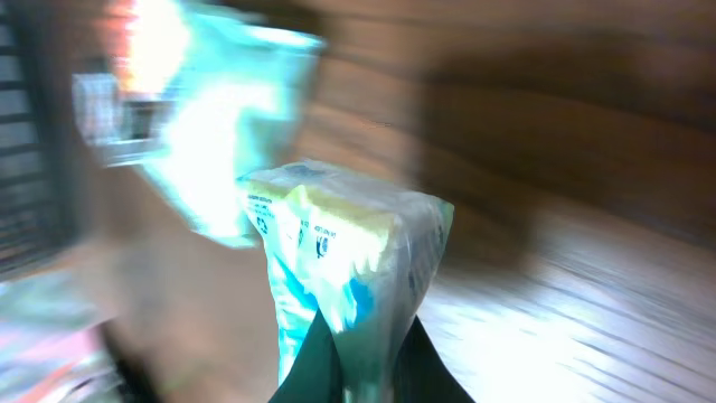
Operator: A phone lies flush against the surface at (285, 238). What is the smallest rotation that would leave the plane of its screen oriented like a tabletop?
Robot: Roughly 8°
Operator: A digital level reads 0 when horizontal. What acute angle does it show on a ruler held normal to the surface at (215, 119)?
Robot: Roughly 71°
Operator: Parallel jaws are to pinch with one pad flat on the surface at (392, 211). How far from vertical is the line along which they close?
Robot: Roughly 87°
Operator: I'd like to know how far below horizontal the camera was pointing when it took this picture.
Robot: Roughly 46°
